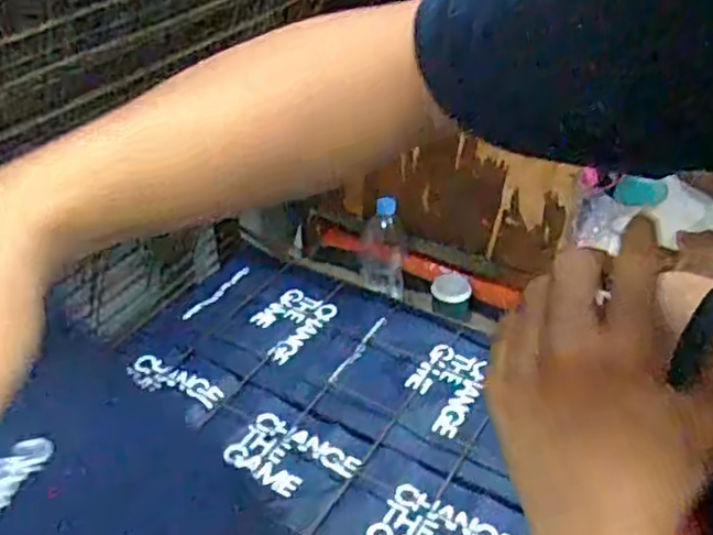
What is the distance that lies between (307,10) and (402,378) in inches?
19.39

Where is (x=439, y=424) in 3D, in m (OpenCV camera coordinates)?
(0.106, 0.200, 0.951)

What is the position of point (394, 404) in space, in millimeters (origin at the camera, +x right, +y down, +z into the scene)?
(50, 180, 983)

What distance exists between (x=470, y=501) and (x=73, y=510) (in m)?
0.44

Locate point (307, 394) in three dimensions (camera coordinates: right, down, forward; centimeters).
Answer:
(-6.5, 16.9, 99.9)

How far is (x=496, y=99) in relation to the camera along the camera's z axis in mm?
405

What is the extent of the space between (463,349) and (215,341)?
0.35m

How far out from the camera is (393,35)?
14.09 inches

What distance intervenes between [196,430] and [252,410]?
0.251ft

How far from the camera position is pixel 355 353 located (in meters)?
1.05

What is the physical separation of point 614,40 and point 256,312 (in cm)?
79.4

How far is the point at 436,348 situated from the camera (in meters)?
1.06

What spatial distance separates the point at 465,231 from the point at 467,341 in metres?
0.41

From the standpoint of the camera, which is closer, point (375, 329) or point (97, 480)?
point (97, 480)

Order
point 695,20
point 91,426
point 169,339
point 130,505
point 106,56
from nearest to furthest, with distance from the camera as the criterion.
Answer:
1. point 695,20
2. point 106,56
3. point 130,505
4. point 91,426
5. point 169,339

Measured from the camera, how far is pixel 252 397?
3.271 ft

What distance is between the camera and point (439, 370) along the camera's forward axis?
3.371 feet

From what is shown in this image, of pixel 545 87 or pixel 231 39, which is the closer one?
pixel 545 87

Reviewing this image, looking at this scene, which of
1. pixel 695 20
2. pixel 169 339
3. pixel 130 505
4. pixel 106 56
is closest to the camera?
pixel 695 20

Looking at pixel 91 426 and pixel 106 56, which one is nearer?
pixel 106 56

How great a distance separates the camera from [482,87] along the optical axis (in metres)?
0.40

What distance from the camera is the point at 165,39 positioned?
77.5 cm

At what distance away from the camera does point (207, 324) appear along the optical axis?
3.535 feet
